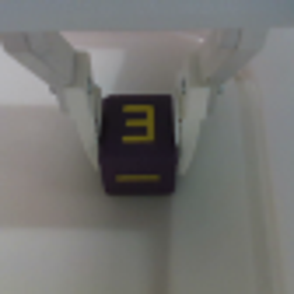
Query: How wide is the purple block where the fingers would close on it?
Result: 3.4 centimeters
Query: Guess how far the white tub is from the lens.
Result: 16.4 centimeters
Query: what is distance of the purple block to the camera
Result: 16.7 centimeters
